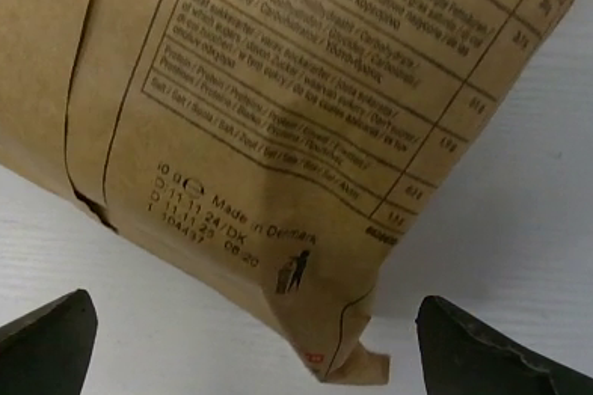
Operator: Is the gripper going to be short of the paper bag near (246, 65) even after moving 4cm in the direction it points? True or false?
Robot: False
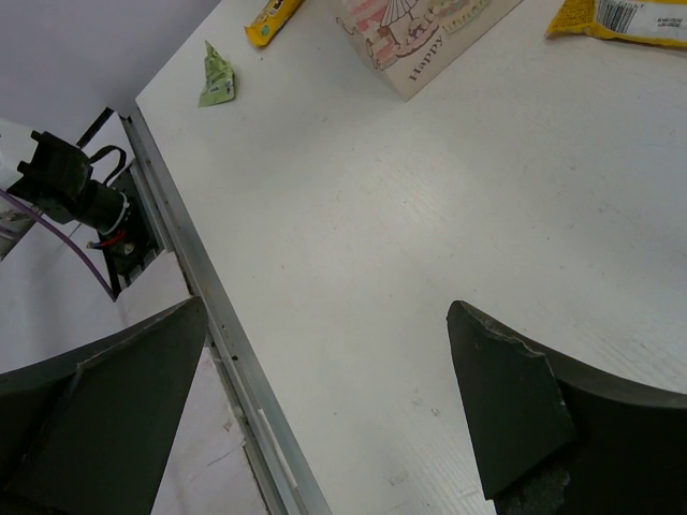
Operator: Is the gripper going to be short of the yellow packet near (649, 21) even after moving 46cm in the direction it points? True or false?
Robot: False
